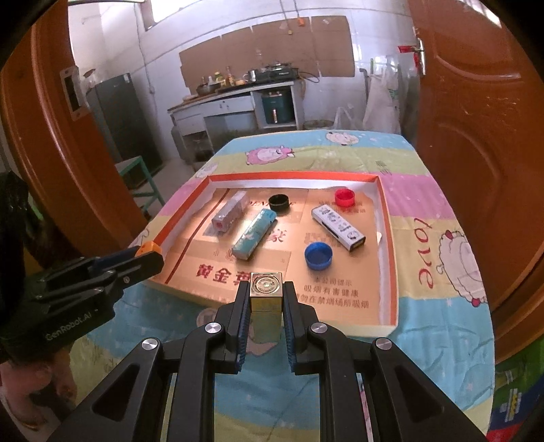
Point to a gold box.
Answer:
(266, 294)

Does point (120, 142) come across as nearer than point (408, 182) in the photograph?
No

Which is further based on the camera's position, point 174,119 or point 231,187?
point 174,119

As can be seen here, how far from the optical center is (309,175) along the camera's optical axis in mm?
316

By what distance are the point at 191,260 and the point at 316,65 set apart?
2046mm

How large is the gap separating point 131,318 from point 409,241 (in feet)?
1.206

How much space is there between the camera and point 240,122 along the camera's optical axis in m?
1.852

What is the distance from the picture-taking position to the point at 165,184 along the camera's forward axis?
82.06 inches

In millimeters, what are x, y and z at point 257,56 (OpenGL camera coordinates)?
(-102, 1705, -1505)

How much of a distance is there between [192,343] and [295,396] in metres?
0.130

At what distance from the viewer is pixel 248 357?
0.169 meters

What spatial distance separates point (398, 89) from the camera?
955mm

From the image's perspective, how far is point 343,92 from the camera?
5.011 ft

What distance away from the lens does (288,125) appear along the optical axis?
157.1 cm

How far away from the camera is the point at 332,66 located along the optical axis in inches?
55.59

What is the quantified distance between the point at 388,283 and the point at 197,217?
0.957 feet

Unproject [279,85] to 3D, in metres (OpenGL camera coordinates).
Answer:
(0.082, 1.079, -1.264)

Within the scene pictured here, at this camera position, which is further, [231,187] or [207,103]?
[207,103]
